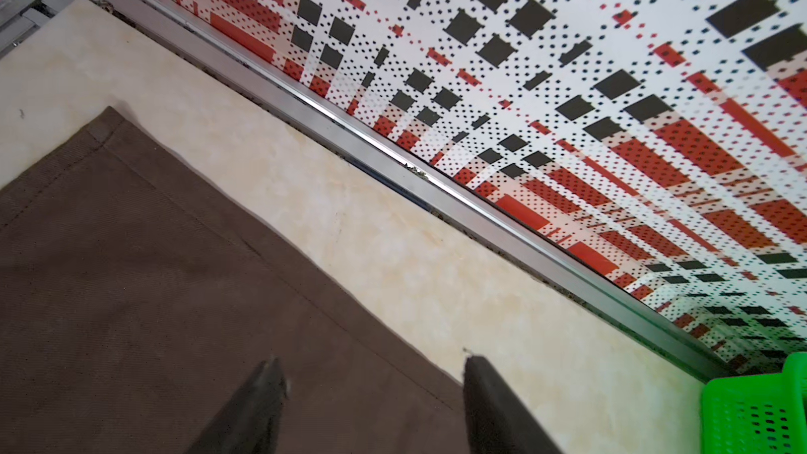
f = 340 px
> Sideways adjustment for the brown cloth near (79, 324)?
Left: 18.8 centimeters.
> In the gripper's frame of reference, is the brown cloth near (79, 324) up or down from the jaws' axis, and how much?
Down: 8.6 centimeters.
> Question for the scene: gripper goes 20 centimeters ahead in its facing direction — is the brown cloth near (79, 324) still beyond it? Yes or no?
No.
